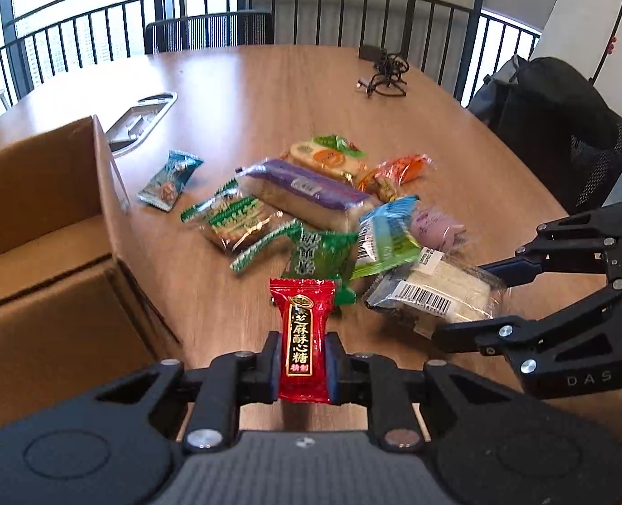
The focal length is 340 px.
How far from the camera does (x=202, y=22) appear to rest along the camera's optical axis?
36.08 inches

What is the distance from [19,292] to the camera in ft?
0.631

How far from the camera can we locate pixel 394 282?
19.4 centimetres

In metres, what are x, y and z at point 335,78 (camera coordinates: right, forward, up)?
(0.051, 0.623, 0.355)

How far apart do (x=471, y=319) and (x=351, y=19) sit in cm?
178.2

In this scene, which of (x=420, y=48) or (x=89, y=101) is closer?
(x=89, y=101)

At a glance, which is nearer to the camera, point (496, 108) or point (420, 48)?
point (496, 108)

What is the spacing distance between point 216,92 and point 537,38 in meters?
2.068

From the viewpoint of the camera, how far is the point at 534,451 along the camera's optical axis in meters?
0.045

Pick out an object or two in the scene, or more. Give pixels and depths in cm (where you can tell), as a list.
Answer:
- red candy packet [303,337]: 15.3 cm
- black cable [382,77]
- open cardboard box [36,246]: 23.6 cm
- purple bread pack [307,189]: 27.2 cm

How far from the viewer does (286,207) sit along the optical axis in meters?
0.285

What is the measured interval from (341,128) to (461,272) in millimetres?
302

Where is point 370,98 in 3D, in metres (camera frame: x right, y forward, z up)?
(0.104, 0.541, 0.268)

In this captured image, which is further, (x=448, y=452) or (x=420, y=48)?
(x=420, y=48)

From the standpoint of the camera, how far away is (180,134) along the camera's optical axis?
408 millimetres

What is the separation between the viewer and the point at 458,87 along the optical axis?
170.6cm

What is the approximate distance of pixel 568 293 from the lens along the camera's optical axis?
0.800 ft

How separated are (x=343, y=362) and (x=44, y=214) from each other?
11.50 inches
